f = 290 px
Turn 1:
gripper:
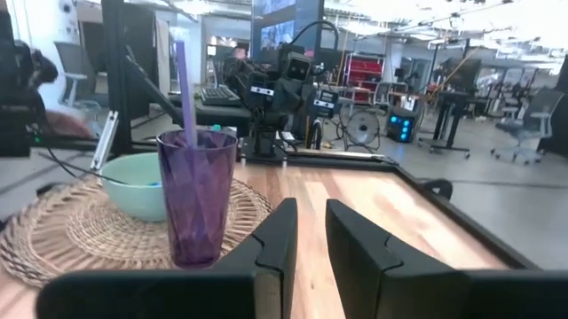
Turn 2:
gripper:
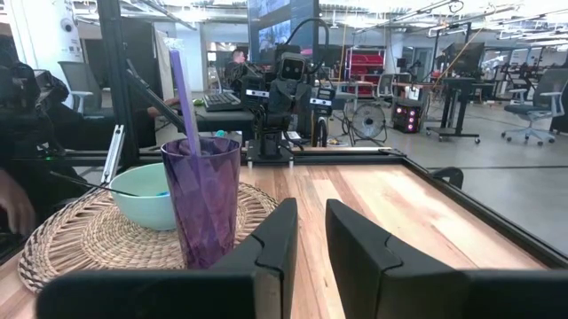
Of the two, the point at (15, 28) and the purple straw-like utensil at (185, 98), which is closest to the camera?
For the point at (15, 28) versus the purple straw-like utensil at (185, 98), closer to the camera is the purple straw-like utensil at (185, 98).

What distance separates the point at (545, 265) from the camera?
The image puts the point at (545, 265) at a depth of 0.39 m.

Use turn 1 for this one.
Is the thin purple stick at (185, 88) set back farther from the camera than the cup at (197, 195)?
no

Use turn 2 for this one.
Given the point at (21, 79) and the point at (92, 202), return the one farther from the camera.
Seen from the camera, of the point at (21, 79) and the point at (92, 202) the further one is the point at (21, 79).

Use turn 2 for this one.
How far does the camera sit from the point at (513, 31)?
From the lens, the point at (513, 31) is about 5.02 m away.

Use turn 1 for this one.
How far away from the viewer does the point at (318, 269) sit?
The point at (318, 269) has a depth from the camera of 0.38 m.

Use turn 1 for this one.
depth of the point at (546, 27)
Relative to the camera, the point at (546, 27) sits at a depth of 4.85 m.

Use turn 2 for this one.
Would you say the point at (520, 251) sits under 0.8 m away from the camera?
yes

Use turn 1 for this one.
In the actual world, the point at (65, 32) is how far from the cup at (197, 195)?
The direct distance between the point at (65, 32) and the cup at (197, 195) works out to 4.30 m.

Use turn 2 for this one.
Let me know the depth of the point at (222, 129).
The camera depth at the point at (222, 129) is 1.14 m.

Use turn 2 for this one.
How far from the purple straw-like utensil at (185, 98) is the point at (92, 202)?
The estimated distance from the purple straw-like utensil at (185, 98) to the point at (92, 202) is 0.39 m.

